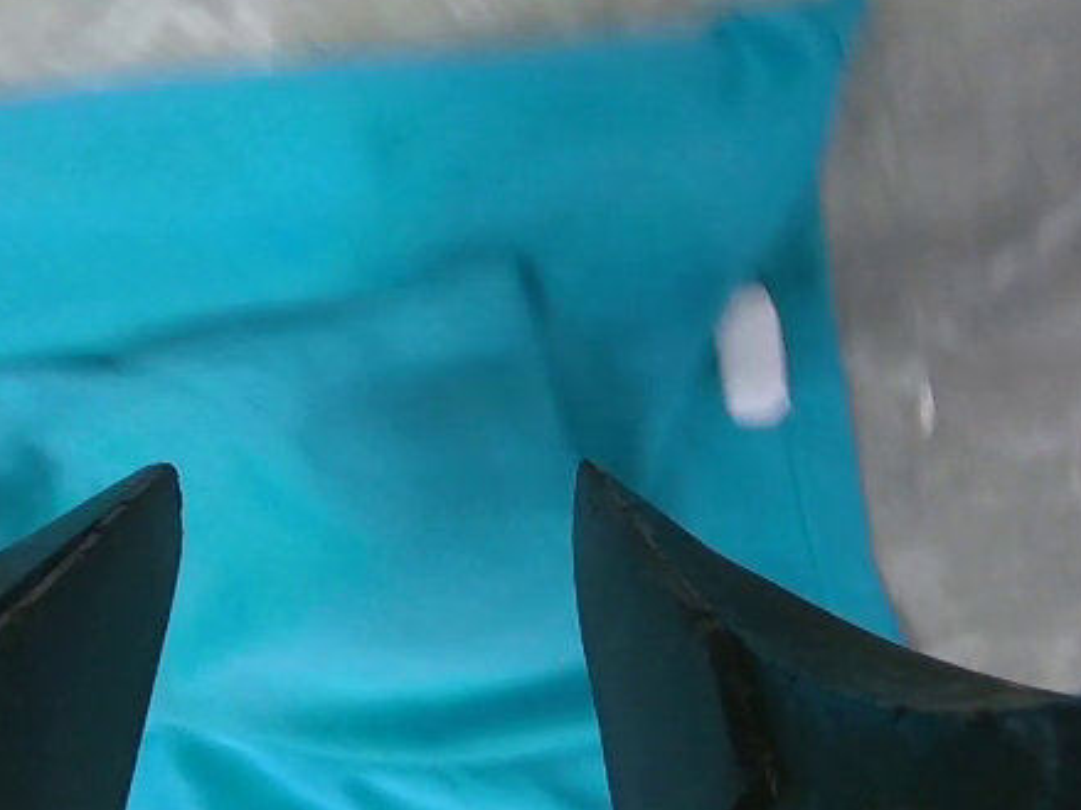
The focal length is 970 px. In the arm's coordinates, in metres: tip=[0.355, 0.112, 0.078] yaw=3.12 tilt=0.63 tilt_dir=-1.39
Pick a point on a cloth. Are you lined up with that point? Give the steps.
Cloth: at (368, 291)
Going straight down, the gripper lands at: (429, 378)
Offset right in the picture ≈ -0.014 m
Offset up in the picture ≈ 0.019 m
Picture right, in the arm's axes = (cos(yaw), sin(yaw)) = (cos(3.12), sin(3.12)) = (-1.000, 0.022)
Picture up, in the arm's axes = (-sin(yaw), cos(yaw)) = (-0.022, -1.000)
Move = offset right × picture right + offset up × picture up = -0.014 × (-1.000, 0.022) + 0.019 × (-0.022, -1.000) = (0.014, -0.019) m
Goal = tip + move = (0.355, 0.112) + (0.014, -0.019) = (0.369, 0.093) m
Distance to move = √(0.014² + (-0.019)²) = 0.024 m
Lined up (within 0.02 m)? 0.024 ≥ 0.02, so no
